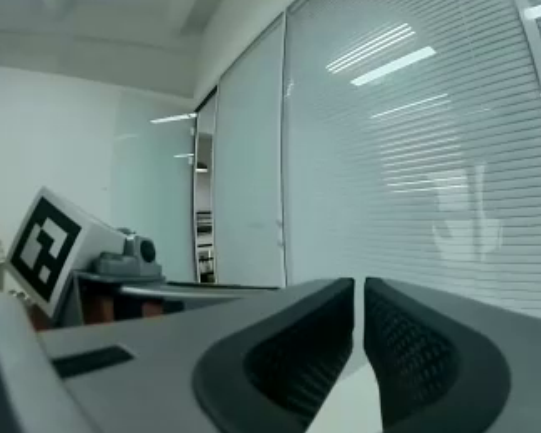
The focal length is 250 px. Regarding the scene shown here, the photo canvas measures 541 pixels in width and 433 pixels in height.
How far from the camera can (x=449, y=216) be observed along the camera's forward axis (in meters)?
0.532

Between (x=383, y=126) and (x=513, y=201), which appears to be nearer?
(x=513, y=201)

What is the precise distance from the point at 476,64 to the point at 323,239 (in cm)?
79.2

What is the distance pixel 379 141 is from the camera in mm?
706

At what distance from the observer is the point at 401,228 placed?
2.185 feet

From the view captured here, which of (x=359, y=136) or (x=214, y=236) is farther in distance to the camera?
(x=214, y=236)

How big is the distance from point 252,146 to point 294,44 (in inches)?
23.82

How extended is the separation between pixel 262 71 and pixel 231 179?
2.380 ft

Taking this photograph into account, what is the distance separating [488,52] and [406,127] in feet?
1.027

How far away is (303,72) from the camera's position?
1034 mm

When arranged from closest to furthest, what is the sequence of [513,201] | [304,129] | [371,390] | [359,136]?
[513,201]
[371,390]
[359,136]
[304,129]

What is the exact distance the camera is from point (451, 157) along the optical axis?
0.508 meters

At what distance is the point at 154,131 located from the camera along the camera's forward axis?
2778 millimetres

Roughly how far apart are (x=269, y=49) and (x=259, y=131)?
1.614 ft

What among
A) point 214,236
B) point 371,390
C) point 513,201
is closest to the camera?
point 513,201

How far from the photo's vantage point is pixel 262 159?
4.402 feet

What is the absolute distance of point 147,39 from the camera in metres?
2.644

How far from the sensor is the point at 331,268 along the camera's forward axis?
0.946 meters

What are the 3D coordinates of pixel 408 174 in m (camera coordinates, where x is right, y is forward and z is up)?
(0.380, 0.628, 0.109)

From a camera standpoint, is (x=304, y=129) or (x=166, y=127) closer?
(x=304, y=129)

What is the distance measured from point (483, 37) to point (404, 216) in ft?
1.804

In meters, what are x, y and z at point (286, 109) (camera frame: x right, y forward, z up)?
(0.055, 1.153, 0.503)

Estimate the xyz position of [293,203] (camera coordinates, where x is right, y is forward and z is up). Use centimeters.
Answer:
(9.7, 113.6, 5.8)
